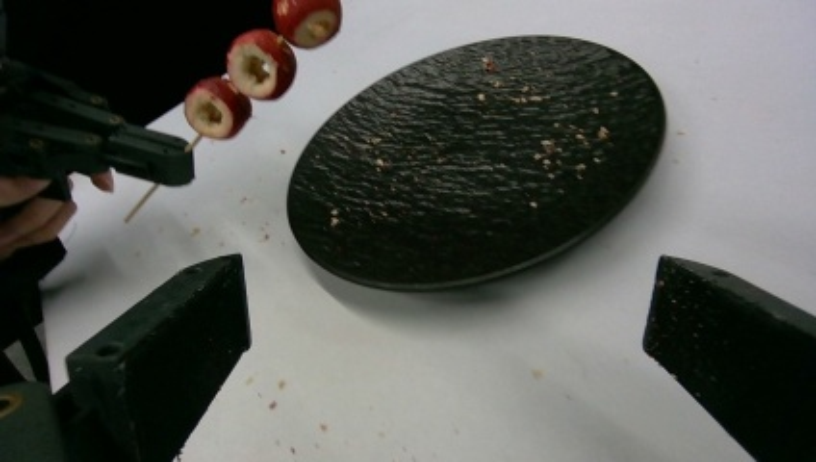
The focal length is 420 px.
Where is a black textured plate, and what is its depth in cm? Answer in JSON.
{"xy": [478, 162], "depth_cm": 23.5}
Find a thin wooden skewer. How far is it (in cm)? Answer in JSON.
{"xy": [137, 206], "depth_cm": 36.0}
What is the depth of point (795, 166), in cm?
17.8
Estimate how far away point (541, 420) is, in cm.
14.7
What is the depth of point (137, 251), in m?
0.316
